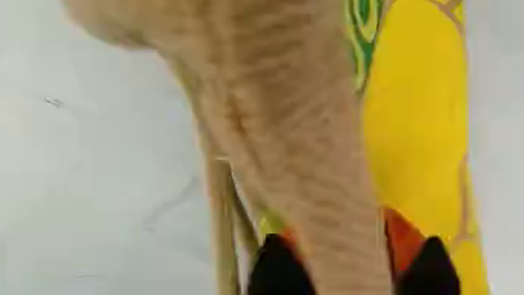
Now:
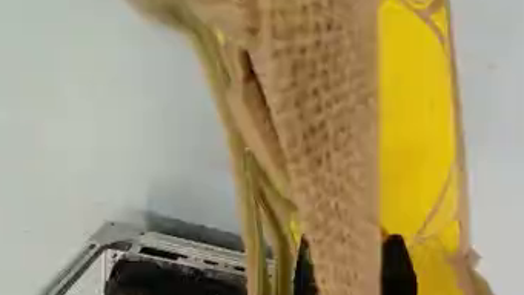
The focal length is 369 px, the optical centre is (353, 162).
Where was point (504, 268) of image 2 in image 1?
out of view
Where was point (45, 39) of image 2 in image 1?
out of view
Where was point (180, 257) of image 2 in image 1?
out of view
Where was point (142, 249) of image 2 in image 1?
out of view
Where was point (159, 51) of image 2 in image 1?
out of view
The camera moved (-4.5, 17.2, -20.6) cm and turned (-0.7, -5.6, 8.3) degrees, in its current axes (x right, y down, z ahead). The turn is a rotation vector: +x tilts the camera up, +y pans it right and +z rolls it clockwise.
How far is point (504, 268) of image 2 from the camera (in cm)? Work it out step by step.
Match in image 1: out of view, so can't triangulate
Depth by eye ≈ 76.4 cm
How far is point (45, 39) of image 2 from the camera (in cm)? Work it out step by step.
Match in image 1: out of view, so can't triangulate
Depth by eye ≈ 55.4 cm
